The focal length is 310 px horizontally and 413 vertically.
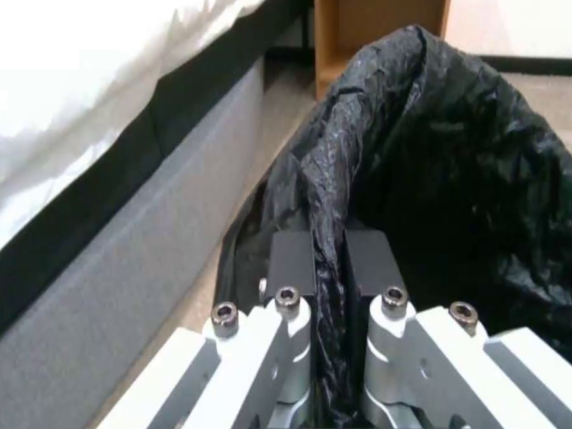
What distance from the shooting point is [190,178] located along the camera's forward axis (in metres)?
0.579

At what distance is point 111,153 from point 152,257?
0.143m

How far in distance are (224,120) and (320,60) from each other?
52.7cm

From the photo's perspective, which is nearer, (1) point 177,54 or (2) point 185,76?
(1) point 177,54

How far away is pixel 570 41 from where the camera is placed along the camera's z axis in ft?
3.476

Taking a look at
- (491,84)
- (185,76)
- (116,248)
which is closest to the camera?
(491,84)

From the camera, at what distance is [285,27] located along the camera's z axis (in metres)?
1.032

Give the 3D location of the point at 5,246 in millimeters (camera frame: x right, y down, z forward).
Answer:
(-275, 23, 317)

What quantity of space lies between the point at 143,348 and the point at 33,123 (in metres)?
0.336

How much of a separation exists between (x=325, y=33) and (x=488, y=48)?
0.622 meters

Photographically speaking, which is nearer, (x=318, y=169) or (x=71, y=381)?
(x=318, y=169)

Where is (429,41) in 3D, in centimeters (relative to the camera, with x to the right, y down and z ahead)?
(7.9, -7.1, 17.1)

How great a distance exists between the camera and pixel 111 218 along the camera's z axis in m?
0.450

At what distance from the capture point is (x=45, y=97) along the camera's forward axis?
290mm

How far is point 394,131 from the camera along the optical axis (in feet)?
0.583

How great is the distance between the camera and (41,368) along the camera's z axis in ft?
1.252

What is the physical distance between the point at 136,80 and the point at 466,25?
1.202m

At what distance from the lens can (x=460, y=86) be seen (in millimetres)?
172

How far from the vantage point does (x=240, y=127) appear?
0.771 m

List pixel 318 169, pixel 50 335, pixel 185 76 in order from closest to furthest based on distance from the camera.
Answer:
pixel 318 169 < pixel 50 335 < pixel 185 76

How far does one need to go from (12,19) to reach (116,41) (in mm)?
96

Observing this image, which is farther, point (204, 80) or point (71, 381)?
point (204, 80)

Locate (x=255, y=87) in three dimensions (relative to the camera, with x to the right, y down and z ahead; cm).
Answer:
(-8.4, -26.3, 87.9)
